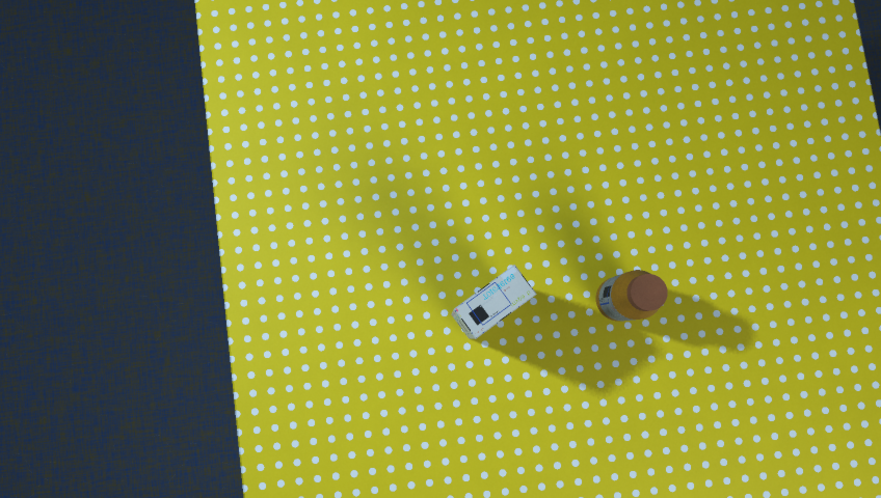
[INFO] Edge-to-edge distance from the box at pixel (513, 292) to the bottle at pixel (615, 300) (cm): 7.5
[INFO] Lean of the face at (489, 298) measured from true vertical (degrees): 90
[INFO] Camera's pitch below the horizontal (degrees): 83
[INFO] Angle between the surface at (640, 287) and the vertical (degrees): 90
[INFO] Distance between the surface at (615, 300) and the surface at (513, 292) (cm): 11.6
